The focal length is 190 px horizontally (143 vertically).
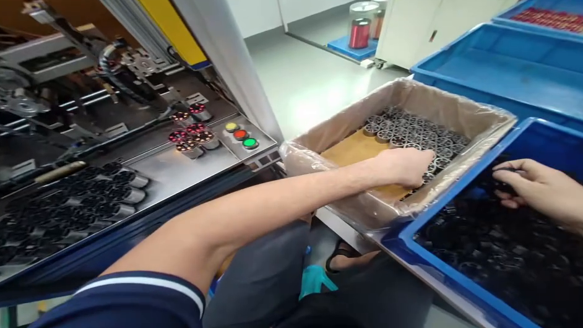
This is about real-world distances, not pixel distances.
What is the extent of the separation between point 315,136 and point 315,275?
790mm

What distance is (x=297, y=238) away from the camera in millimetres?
389

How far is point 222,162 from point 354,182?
1.020ft

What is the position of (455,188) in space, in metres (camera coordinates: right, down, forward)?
(0.245, 0.046, 0.260)

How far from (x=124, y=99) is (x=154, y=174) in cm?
25.5

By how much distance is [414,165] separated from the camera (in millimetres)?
266

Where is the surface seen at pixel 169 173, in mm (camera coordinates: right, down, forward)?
(-256, 28, 440)

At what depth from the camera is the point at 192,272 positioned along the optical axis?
0.16m

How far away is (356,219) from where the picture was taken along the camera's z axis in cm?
33.5

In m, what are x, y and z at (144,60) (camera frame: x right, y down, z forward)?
(-0.230, -0.214, 0.360)

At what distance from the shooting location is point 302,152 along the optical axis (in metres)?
0.34

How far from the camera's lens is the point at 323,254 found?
1011 mm

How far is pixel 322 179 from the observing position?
0.23m

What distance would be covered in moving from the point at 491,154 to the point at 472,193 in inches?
6.64

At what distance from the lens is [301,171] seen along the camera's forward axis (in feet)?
1.11

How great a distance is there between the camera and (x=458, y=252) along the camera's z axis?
26.8 centimetres
